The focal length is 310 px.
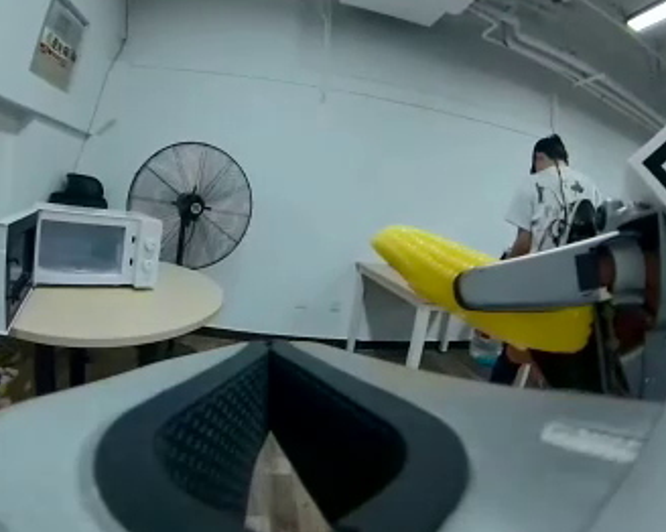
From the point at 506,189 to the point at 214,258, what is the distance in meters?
2.72

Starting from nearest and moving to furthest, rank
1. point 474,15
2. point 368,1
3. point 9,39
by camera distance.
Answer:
point 9,39 < point 368,1 < point 474,15

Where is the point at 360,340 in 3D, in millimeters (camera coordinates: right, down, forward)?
(240, 633, 2714)

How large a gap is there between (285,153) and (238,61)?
0.84 metres

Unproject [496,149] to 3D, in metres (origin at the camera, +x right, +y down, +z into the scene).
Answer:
(1.606, -1.034, 2.746)

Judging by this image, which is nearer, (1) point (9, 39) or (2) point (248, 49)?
(1) point (9, 39)

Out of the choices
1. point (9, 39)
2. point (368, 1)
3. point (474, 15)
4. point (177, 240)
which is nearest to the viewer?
point (9, 39)

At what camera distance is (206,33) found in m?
1.83

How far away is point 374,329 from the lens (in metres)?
2.73

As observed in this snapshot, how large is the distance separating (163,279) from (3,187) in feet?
4.00

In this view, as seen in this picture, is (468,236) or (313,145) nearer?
(313,145)

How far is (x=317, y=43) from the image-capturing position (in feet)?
6.91

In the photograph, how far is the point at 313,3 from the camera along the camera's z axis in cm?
200.9

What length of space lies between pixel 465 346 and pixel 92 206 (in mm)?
3557

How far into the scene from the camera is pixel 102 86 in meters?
1.63

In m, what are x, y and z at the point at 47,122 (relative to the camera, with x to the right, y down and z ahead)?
(-1.736, -0.819, 1.222)

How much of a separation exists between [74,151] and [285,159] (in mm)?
1615

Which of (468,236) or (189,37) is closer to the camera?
(189,37)

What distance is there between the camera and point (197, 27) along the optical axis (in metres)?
1.80

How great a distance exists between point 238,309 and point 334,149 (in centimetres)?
148.1

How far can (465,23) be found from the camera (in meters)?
2.43

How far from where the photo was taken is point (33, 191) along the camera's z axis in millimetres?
1270

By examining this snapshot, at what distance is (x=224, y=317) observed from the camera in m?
2.34
